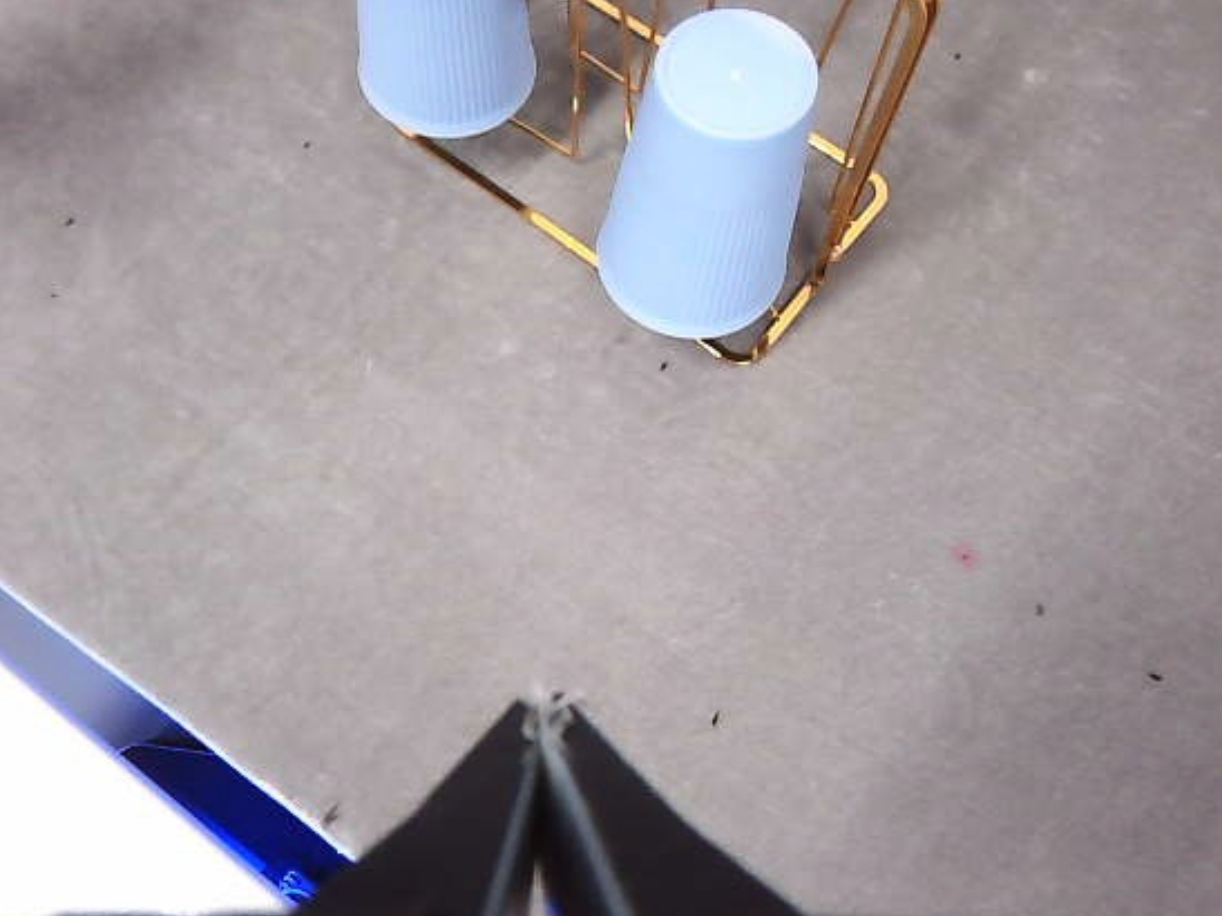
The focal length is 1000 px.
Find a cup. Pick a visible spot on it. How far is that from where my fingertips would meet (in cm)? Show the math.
Where the fingertips would meet: at (559, 770), depth ≈ 12.3 cm
Cup: at (695, 235), depth ≈ 37.9 cm
Forward = object depth − fingertip depth = 37.9 − 12.3 = 25.6 cm
Right of the fingertips ≈ 5.3 cm
Down from the fingertips ≈ -14.0 cm
Total distance = √(forward² + right² + down²) = √(25.6² + 5.3² + (-14.0)²) = 29.7 cm
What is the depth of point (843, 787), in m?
0.412
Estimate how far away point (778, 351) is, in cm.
47.5
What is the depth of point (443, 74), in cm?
43.3
